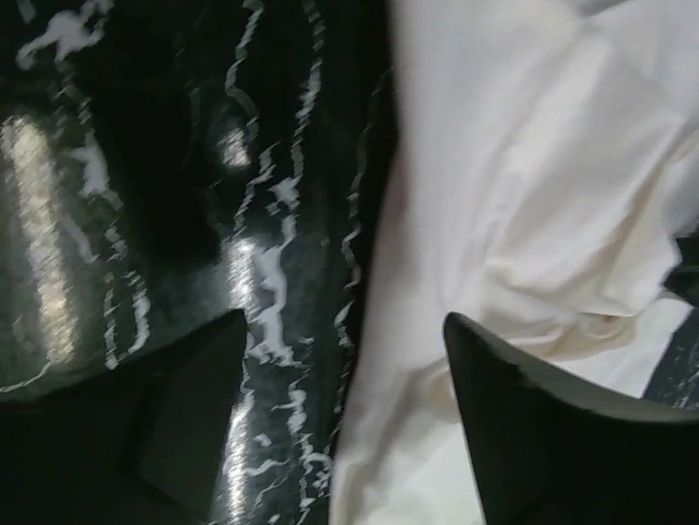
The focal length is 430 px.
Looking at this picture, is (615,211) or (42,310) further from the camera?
(615,211)

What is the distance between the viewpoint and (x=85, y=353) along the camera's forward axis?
0.529 ft

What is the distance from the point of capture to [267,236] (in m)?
0.170

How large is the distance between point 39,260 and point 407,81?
5.55 inches

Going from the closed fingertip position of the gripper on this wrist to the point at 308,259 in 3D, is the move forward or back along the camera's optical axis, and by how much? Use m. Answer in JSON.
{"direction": "forward", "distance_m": 0.033}

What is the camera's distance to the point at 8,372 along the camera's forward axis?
0.153 metres

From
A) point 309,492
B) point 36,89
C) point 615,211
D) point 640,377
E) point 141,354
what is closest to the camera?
point 36,89

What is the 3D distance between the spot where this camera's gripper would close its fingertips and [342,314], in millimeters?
54

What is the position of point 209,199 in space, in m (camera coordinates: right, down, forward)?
(-0.052, -0.024, 0.155)

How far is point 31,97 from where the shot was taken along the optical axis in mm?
122

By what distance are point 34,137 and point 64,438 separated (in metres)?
0.109

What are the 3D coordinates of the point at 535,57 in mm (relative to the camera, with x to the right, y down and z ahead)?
(73, -83, 168)

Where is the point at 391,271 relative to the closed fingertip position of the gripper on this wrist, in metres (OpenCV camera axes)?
(0.019, -0.017, 0.032)

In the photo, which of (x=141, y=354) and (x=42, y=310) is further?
(x=141, y=354)

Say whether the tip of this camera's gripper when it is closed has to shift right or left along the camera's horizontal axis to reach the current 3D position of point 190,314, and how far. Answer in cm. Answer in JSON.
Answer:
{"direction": "left", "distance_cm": 6.3}

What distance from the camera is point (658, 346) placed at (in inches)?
11.95

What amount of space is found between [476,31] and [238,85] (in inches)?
3.45

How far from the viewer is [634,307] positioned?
247 mm

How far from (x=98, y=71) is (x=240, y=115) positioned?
1.69 inches

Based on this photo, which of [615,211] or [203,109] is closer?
[203,109]

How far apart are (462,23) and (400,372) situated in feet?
0.473

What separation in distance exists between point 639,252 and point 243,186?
0.722 feet

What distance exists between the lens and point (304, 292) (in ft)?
0.619

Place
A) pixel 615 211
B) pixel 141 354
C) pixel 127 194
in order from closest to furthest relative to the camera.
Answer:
1. pixel 127 194
2. pixel 141 354
3. pixel 615 211

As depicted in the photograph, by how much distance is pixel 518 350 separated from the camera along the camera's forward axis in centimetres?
10.3

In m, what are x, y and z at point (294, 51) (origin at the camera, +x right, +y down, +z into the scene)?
(-0.019, -0.073, 0.144)

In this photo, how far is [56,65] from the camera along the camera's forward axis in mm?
121
